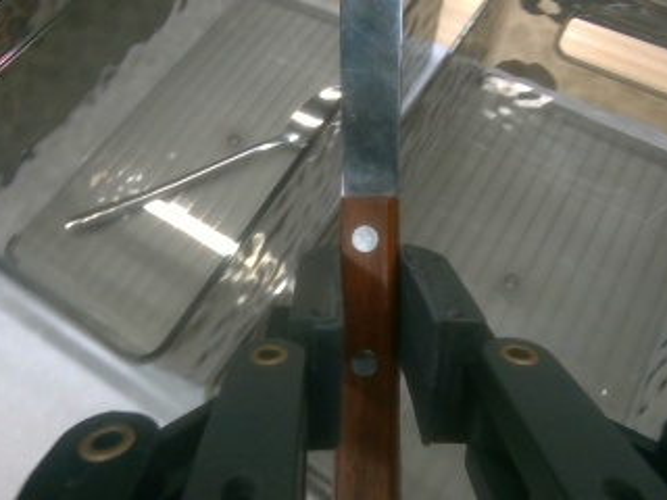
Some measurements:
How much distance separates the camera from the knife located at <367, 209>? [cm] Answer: That's 8.4 centimeters.
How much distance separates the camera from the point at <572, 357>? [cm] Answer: That's 22.3 centimeters.
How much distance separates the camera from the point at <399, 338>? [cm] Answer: That's 8.6 centimeters.
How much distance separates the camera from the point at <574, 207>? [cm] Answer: That's 25.7 centimeters.
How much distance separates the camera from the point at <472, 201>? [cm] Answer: That's 26.0 centimeters.
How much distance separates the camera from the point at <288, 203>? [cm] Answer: That's 19.0 centimeters.
